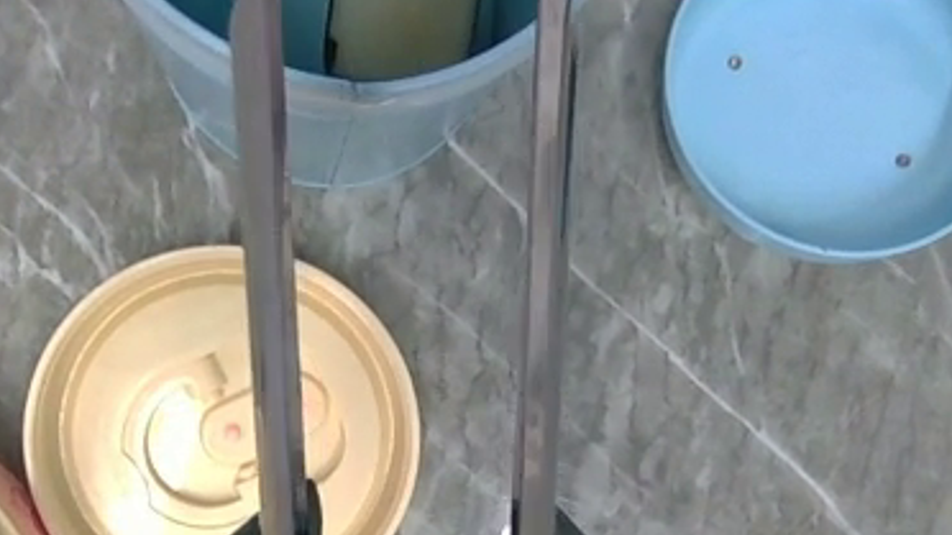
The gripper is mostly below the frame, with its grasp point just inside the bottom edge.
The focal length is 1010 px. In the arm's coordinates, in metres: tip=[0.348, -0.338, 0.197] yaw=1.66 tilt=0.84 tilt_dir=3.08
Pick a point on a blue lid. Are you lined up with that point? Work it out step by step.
Blue lid: at (843, 60)
Where the gripper would land if lowered straight down: (361, 422)
Gap right in the picture ≈ 0.157 m
Gap up in the picture ≈ 0.120 m
Picture right, in the arm's axes = (cos(yaw), sin(yaw)) = (cos(1.66), sin(1.66)) = (-0.089, 0.996)
Picture up, in the arm's axes = (-sin(yaw), cos(yaw)) = (-0.996, -0.089)
Move = gap right * picture right + gap up * picture up = 0.157 * (-0.089, 0.996) + 0.120 * (-0.996, -0.089) = (-0.133, 0.146) m
Goal = tip + move = (0.348, -0.338) + (-0.133, 0.146) = (0.215, -0.192) m
Length of the move = sqrt((-0.133)^2 + 0.146^2) = 0.197 m
Lined up (within 0.02 m)? 0.197 >= 0.02, so no
